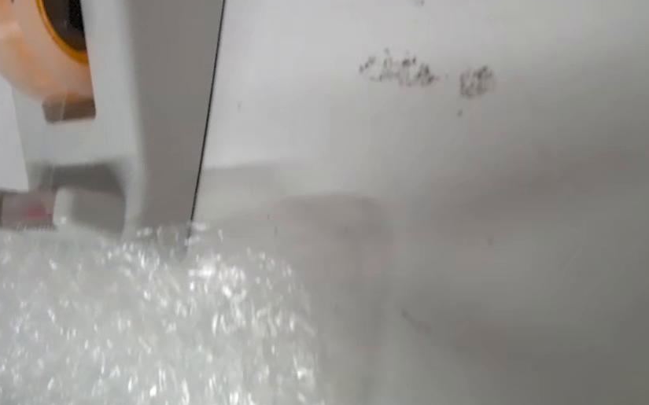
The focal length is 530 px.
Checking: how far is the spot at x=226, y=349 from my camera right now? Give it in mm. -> 158 mm
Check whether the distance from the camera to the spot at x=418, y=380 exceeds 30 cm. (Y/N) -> N
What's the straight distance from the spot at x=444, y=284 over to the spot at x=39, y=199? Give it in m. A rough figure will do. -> 0.11 m
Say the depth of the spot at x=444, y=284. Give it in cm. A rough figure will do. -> 14 cm
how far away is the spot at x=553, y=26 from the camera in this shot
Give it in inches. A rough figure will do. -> 6 in
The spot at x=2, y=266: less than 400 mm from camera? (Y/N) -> Y
